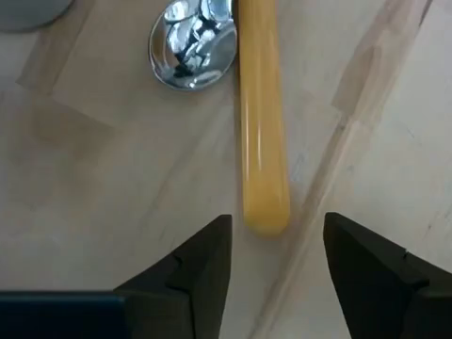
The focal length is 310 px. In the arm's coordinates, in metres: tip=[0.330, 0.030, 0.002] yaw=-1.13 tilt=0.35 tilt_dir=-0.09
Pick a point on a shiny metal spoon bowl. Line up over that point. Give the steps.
Shiny metal spoon bowl: at (190, 45)
Spot straight below the gripper: (274, 221)
Gap right in the picture ~ -0.031 m
Gap up in the picture ~ 0.063 m
Picture right, in the arm's axes = (cos(yaw), sin(yaw)) = (cos(-1.13), sin(-1.13)) = (0.427, -0.904)
Picture up, in the arm's axes = (-sin(yaw), cos(yaw)) = (0.904, 0.427)
Move = gap right * picture right + gap up * picture up = -0.031 * (0.427, -0.904) + 0.063 * (0.904, 0.427) = (0.044, 0.055) m
Target = tip + move = (0.330, 0.030) + (0.044, 0.055) = (0.374, 0.085) m
Distance to move = sqrt(0.044**2 + 0.055**2) = 0.070 m
Lined up already (within 0.02 m)? 0.070 >= 0.02, so no
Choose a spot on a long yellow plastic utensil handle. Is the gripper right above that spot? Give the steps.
Long yellow plastic utensil handle: at (260, 123)
Spot straight below the gripper: (274, 221)
Gap right in the picture ~ -0.005 m
Gap up in the picture ~ 0.037 m
Picture right, in the arm's axes = (cos(yaw), sin(yaw)) = (cos(-1.13), sin(-1.13)) = (0.427, -0.904)
Picture up, in the arm's axes = (-sin(yaw), cos(yaw)) = (0.904, 0.427)
Move = gap right * picture right + gap up * picture up = -0.005 * (0.427, -0.904) + 0.037 * (0.904, 0.427) = (0.031, 0.020) m
Target = tip + move = (0.330, 0.030) + (0.031, 0.020) = (0.361, 0.050) m
Distance to move = sqrt(0.031**2 + 0.020**2) = 0.037 m
Lined up (within 0.02 m)? 0.037 >= 0.02, so no
